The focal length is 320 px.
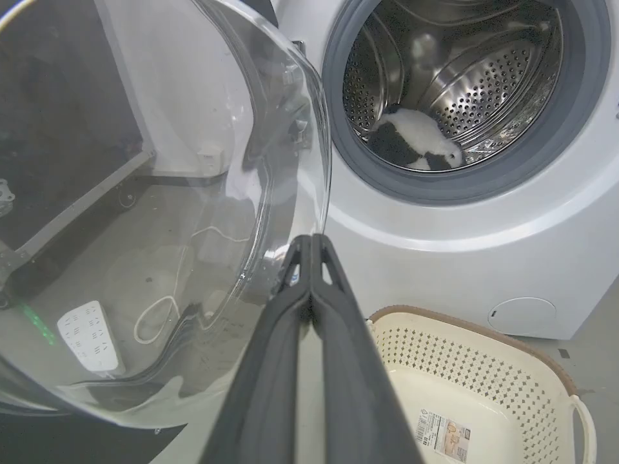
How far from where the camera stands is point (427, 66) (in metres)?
0.687

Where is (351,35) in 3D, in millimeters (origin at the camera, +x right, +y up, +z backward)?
(49, 235, -367)

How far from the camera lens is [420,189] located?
48.0 centimetres

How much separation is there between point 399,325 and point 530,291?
232 millimetres

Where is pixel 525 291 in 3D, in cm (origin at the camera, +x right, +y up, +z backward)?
(37.0, -10.3, -53.1)

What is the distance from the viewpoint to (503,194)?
45.3 centimetres

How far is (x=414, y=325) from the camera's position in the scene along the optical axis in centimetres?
54.2

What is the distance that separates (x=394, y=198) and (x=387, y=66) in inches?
14.68

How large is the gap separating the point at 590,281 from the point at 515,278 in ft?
0.375

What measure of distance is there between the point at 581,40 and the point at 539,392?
47.2cm

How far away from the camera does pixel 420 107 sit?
70.3 cm

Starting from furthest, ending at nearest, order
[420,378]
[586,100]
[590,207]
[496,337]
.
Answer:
[420,378], [496,337], [590,207], [586,100]

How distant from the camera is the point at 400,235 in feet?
1.740

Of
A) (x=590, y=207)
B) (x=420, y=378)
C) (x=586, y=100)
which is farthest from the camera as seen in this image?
(x=420, y=378)

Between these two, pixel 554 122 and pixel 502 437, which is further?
pixel 502 437

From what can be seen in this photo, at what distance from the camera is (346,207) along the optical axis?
523mm

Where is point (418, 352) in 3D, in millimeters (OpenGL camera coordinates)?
(197, -220, -571)

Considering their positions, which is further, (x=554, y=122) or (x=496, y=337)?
(x=496, y=337)

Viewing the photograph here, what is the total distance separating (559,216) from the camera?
0.439 meters

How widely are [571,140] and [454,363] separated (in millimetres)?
393

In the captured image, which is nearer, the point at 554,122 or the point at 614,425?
the point at 554,122

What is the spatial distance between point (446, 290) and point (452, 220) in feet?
0.481

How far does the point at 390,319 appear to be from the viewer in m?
0.536
